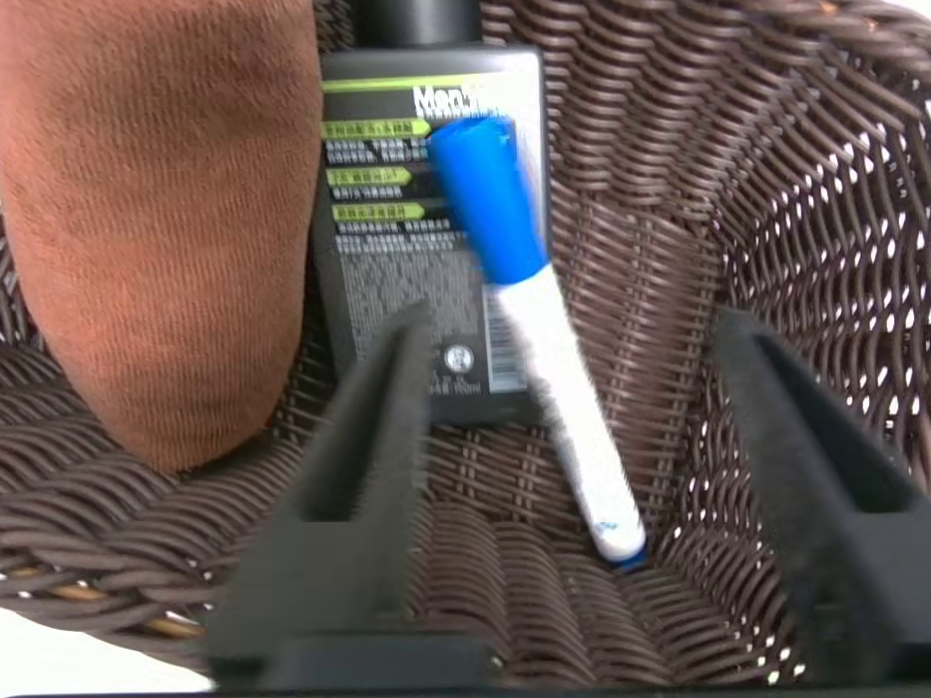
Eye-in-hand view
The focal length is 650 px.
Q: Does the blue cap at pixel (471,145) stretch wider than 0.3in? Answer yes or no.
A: yes
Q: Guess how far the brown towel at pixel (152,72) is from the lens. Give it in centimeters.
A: approximately 10.6cm
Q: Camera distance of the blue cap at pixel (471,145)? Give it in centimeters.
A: approximately 14.8cm
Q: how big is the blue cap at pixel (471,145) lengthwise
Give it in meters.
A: approximately 0.042m
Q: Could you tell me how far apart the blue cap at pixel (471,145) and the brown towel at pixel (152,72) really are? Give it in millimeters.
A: approximately 65mm
